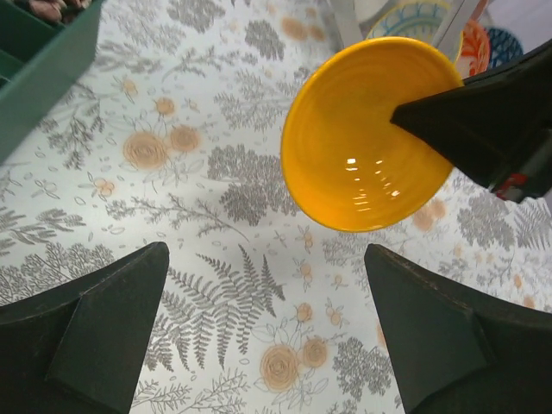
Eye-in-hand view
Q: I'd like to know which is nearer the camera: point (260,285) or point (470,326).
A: Point (470,326).
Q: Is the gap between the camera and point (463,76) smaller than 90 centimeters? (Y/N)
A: Y.
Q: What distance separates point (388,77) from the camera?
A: About 21.7 centimeters.
